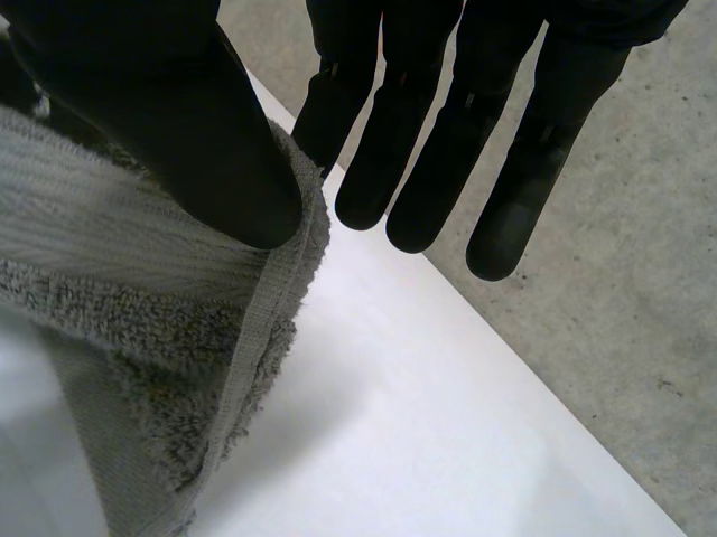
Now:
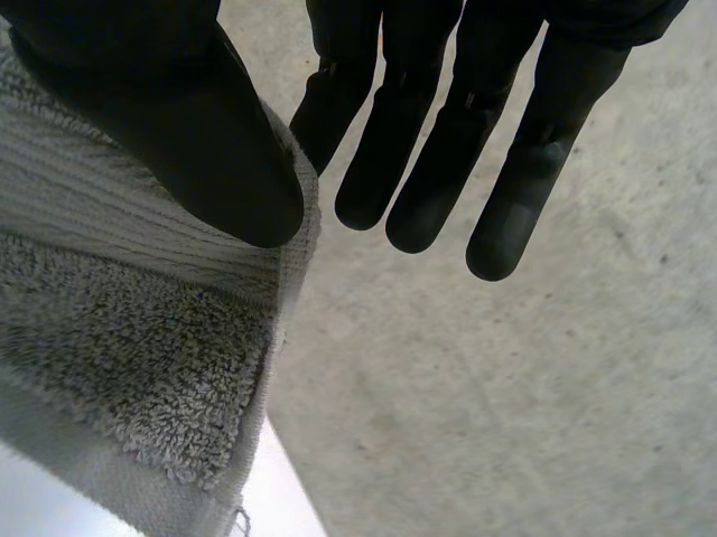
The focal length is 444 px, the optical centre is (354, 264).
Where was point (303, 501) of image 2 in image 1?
[608, 459]
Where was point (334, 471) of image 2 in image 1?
[636, 418]
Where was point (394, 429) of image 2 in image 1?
[709, 351]
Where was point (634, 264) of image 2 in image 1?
out of view
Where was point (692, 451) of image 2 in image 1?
out of view
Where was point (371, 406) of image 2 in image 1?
[666, 331]
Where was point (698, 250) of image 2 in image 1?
out of view
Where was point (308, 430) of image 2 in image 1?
[587, 376]
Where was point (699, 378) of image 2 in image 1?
out of view
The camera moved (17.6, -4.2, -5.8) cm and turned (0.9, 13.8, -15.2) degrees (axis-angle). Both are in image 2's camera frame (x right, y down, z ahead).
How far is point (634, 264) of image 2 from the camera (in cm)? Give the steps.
Match in image 1: out of view, so can't triangulate
Estimated depth ≈ 57.2 cm
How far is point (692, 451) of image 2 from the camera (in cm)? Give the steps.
Match in image 1: out of view, so can't triangulate
Estimated depth ≈ 55.1 cm
